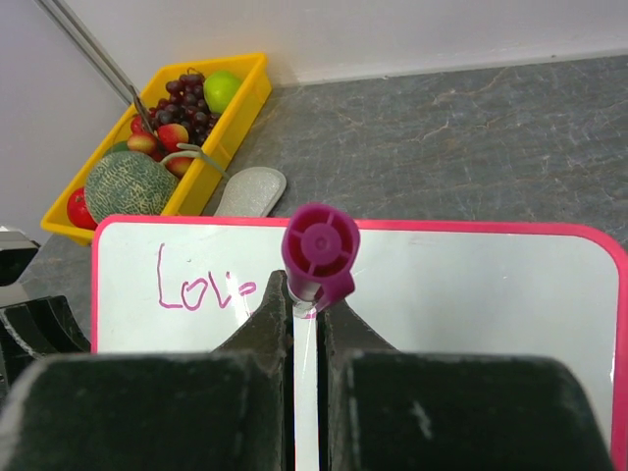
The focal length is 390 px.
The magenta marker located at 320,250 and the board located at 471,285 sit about 6.2 inches from each other.
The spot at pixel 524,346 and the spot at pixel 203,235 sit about 8.0 inches from each other.
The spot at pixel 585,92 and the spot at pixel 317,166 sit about 12.8 inches from each other.
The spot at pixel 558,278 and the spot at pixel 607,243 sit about 1.0 inches from each other.
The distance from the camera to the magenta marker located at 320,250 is 2.5 inches.
